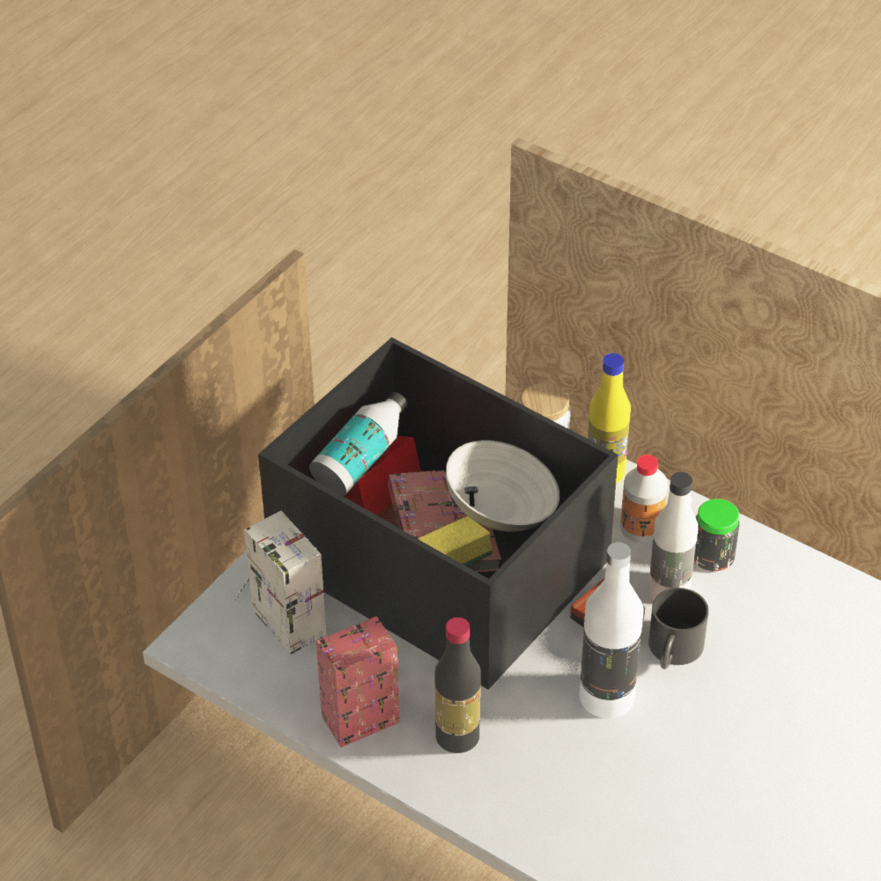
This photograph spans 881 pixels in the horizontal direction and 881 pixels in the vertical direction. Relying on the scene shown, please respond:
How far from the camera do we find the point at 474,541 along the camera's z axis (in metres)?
2.849

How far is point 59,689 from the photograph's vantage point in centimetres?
330.5

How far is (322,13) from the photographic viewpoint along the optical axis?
5199 mm

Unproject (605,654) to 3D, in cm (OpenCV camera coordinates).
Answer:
(21.8, 28.2, 275.5)

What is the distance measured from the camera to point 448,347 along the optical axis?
170.90 inches

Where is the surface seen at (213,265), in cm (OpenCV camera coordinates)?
(-49.1, -37.9, 452.7)

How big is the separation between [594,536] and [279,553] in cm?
45.5

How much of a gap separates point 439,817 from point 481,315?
1834mm

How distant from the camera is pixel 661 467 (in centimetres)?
353.4

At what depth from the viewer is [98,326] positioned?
439.2 centimetres

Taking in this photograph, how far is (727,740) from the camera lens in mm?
2825

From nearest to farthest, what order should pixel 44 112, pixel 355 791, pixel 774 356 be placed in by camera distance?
pixel 774 356 < pixel 355 791 < pixel 44 112

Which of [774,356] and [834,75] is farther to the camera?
[834,75]

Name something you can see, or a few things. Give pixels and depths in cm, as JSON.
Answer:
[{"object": "jar", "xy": [716, 535], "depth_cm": 297.9}]

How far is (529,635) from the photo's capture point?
292.6cm

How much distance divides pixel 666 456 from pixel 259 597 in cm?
87.6

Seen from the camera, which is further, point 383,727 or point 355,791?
point 355,791

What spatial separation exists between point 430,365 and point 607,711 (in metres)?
0.569
